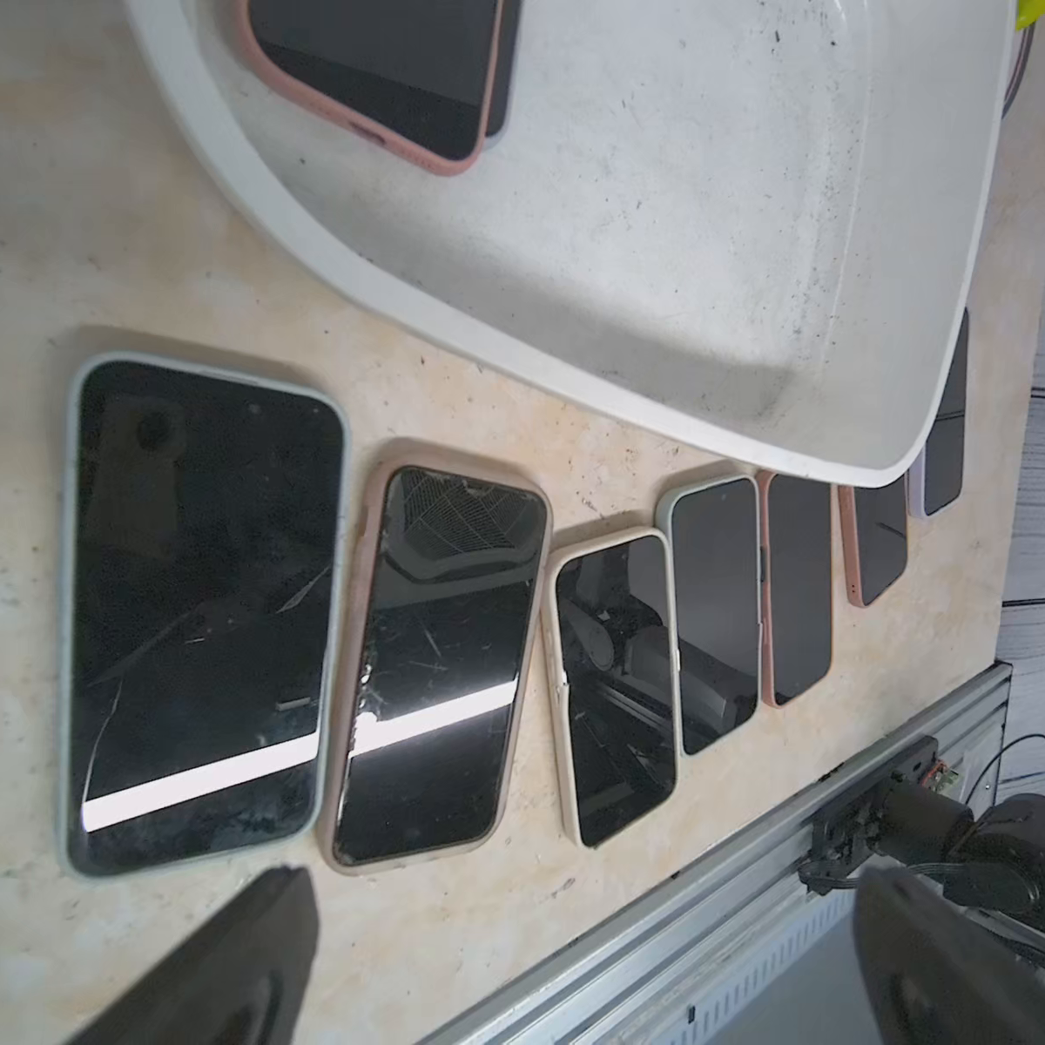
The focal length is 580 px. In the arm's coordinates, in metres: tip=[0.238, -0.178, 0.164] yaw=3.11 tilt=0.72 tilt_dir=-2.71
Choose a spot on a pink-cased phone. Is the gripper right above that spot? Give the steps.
Pink-cased phone: pixel (380, 65)
Going straight down, the gripper lands at: (314, 643)
Error right in the picture ≈ 0.029 m
Error up in the picture ≈ 0.174 m
Picture right, in the arm's axes = (cos(yaw), sin(yaw)) = (cos(3.11), sin(3.11)) = (-1.000, 0.032)
Picture up, in the arm's axes = (-sin(yaw), cos(yaw)) = (-0.032, -1.000)
Move = error right · picture right + error up · picture up = 0.029 · (-1.000, 0.032) + 0.174 · (-0.032, -1.000) = (-0.035, -0.173) m
Target = tip + move = (0.238, -0.178) + (-0.035, -0.173) = (0.203, -0.351) m
Distance to move = √((-0.035)² + (-0.173)²) = 0.177 m
Lined up (within 0.02 m)? 0.177 ≥ 0.02, so no
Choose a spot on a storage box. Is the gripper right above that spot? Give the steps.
Storage box: pixel (662, 272)
Going straight down, the gripper lands at: (314, 643)
Error right in the picture ≈ 0.164 m
Error up in the picture ≈ 0.138 m
Picture right, in the arm's axes = (cos(yaw), sin(yaw)) = (cos(3.11), sin(3.11)) = (-1.000, 0.032)
Picture up, in the arm's axes = (-sin(yaw), cos(yaw)) = (-0.032, -1.000)
Move = error right · picture right + error up · picture up = 0.164 · (-1.000, 0.032) + 0.138 · (-0.032, -1.000) = (-0.168, -0.133) m
Target = tip + move = (0.238, -0.178) + (-0.168, -0.133) = (0.070, -0.311) m
Distance to move = √((-0.168)² + (-0.133)²) = 0.214 m
Lined up (within 0.02 m)? 0.214 ≥ 0.02, so no
